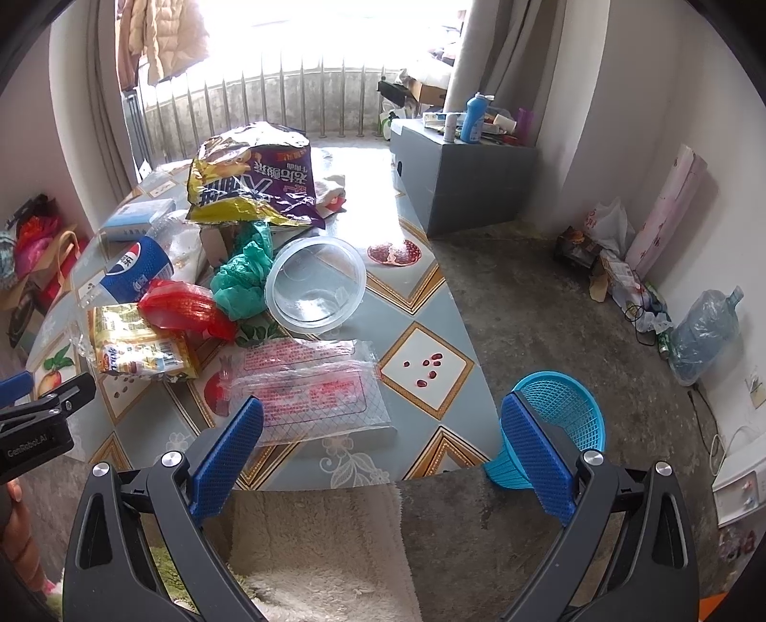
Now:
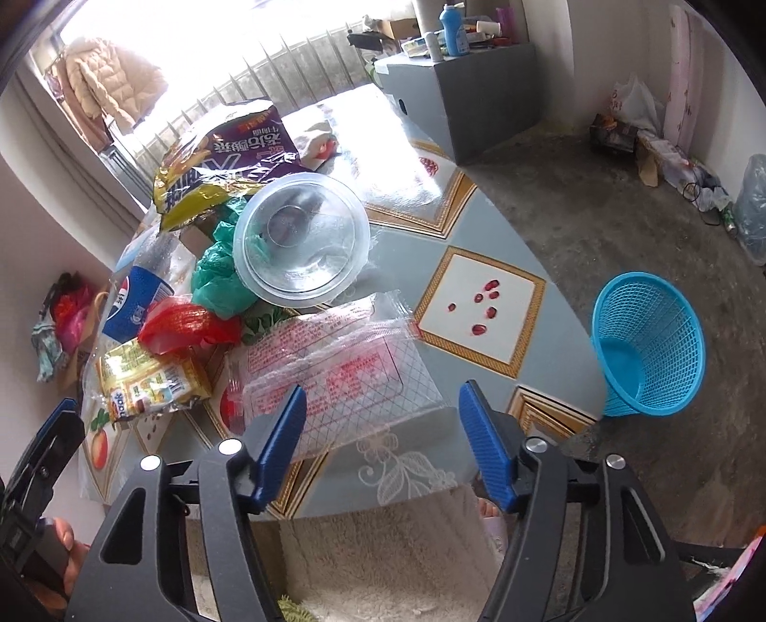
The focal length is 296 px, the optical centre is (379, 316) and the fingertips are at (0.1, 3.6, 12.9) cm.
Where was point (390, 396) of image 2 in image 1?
[356, 412]
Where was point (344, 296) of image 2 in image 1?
[330, 334]
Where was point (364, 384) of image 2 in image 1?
[338, 400]
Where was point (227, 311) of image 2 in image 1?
[236, 315]
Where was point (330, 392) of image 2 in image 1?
[312, 399]
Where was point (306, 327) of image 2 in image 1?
[300, 349]
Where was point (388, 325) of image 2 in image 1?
[362, 364]
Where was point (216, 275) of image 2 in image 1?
[238, 284]
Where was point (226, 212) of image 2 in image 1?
[249, 230]
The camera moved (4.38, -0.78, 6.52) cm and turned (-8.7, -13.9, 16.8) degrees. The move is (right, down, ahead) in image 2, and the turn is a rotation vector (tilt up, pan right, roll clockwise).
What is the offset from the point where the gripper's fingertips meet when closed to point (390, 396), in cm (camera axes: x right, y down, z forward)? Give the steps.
Same point in image 1: (356, 412)
Lens distortion: small
Corrected for the turn = (356, 412) rotated by (8.7, 13.9, -16.8) degrees = (449, 358)
Shift in x = 449 - 390 = 59 px
Pixels from centre = 449 - 379 = 70 px
Depth = (focal length * move right - pixels from centre * move ahead) / shift = (296 * 4.38 - 70 * 6.52) / 59 = (1296.48 - 456.4) / 59 = 840.08 / 59 = 14.2 cm
Right of the camera = (x - centre x) * depth / focal length = (390 - 379) * 14.2 / 296 = 0.5 cm
Down from the camera = (y - centre y) * depth / focal length = (396 - 316) * 14.2 / 296 = 3.8 cm
Offset = (right, down, depth) - fingertips = (0.5, 3.8, 14.2) - (0.1, 3.6, 12.9) = (0.4, 0.2, 1.3) cm
Between the fingers? maybe
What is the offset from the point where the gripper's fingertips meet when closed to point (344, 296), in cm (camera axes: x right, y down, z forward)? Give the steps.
Same point in image 1: (330, 334)
Lens distortion: small
Corrected for the turn = (330, 334) rotated by (8.7, 13.9, -16.8) degrees = (402, 292)
Shift in x = 402 - 344 = 58 px
Pixels from centre = 402 - 379 = 23 px
Depth = (focal length * move right - pixels from centre * move ahead) / shift = (296 * 4.38 - 23 * 6.52) / 58 = (1296.48 - 149.96) / 58 = 1146.52 / 58 = 19.8 cm
Right of the camera = (x - centre x) * depth / focal length = (344 - 379) * 19.8 / 296 = -2.3 cm
Down from the camera = (y - centre y) * depth / focal length = (296 - 316) * 19.8 / 296 = -1.3 cm
Offset = (right, down, depth) - fingertips = (-2.3, -1.3, 19.8) - (0.1, 3.6, 12.9) = (-2.4, -4.9, 6.9) cm
Between the fingers? no
